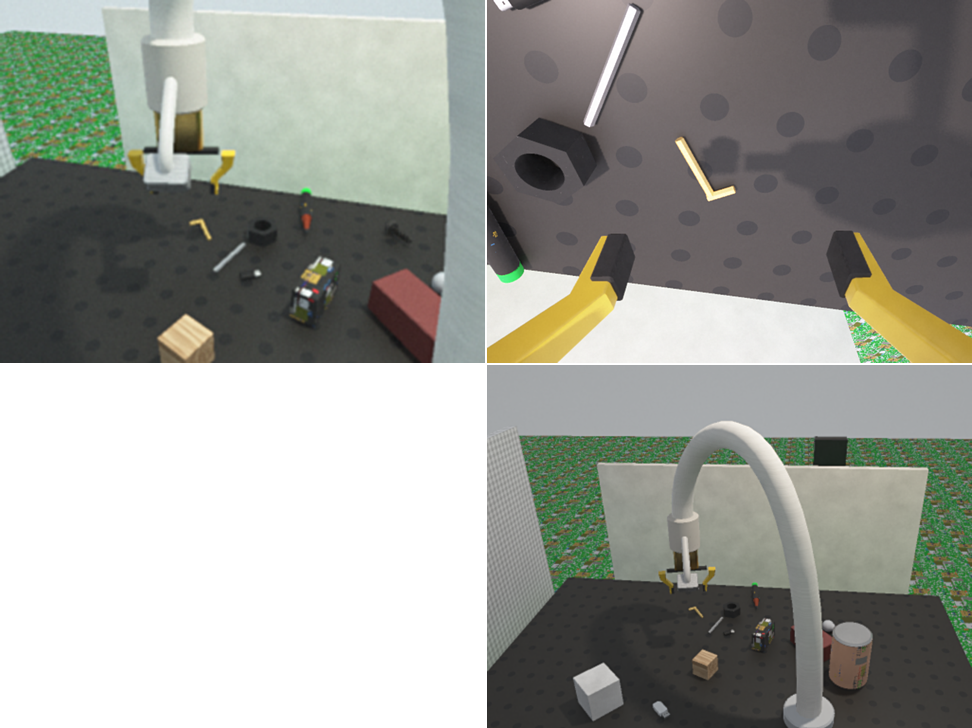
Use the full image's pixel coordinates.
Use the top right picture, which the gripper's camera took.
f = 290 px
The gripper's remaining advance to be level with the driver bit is 3.0 inches.
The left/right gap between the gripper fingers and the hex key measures 0.7 inches left.
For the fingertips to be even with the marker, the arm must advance 2.6 inches.
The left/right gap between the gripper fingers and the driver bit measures 2.1 inches left.
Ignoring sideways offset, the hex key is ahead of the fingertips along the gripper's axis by 3.0 inches.
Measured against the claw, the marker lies left.
